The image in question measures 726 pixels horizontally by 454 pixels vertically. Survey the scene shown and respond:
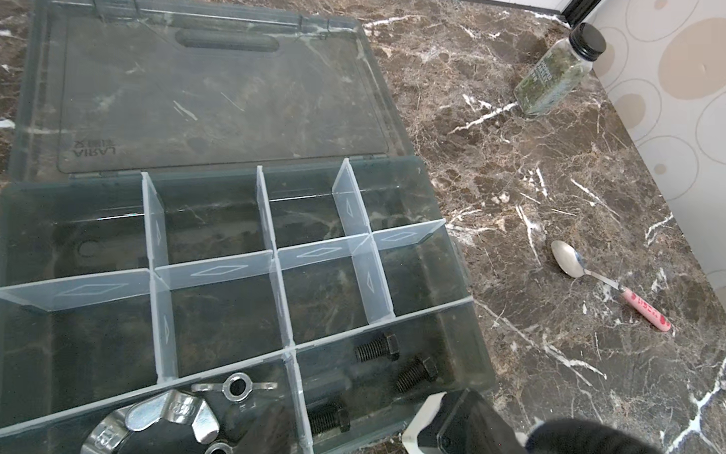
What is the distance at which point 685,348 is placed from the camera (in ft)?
1.30

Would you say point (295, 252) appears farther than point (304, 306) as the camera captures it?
No

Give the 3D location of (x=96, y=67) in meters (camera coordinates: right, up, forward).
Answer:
(-0.232, 0.130, 0.309)

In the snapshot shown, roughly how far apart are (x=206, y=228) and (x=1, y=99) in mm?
180

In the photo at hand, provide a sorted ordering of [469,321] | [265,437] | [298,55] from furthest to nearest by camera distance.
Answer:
[298,55], [469,321], [265,437]

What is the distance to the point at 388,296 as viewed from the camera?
245 mm

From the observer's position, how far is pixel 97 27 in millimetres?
322

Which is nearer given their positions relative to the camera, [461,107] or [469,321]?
[469,321]

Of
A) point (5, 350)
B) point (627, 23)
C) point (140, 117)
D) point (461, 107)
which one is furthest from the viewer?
point (627, 23)

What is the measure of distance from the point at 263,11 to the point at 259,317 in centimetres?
30.2

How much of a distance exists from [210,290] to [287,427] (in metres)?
0.20

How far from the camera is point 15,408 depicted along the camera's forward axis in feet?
0.62

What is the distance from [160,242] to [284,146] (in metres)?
0.14

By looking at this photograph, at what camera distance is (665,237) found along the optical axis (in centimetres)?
46.1

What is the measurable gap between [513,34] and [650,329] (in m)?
0.44

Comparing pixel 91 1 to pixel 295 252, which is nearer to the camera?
pixel 295 252

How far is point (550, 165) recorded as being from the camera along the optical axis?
1.453ft

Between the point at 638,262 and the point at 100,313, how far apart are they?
0.57 meters

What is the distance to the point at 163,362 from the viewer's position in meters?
0.20

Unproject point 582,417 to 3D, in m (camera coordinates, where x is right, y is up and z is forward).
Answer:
(0.217, -0.176, 0.322)

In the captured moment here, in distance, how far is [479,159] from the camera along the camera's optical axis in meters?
0.41

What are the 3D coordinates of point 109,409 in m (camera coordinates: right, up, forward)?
(-0.162, -0.109, 0.223)

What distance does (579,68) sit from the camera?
0.40 meters
